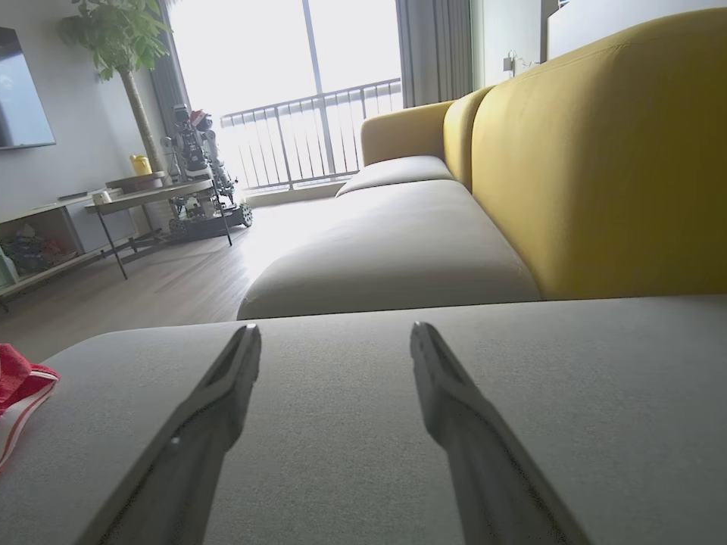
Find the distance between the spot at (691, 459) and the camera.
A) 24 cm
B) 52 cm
A)
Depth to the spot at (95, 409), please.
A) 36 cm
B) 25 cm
A)
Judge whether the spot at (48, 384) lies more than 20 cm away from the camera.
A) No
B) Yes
B)
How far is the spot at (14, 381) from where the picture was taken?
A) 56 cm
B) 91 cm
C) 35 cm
C)
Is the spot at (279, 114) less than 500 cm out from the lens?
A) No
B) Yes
B)
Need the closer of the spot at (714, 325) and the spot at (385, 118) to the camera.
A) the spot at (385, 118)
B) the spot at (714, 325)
B)
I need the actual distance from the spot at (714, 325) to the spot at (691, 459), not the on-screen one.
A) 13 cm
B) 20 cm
B)
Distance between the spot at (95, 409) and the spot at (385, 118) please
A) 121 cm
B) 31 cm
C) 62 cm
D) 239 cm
D)
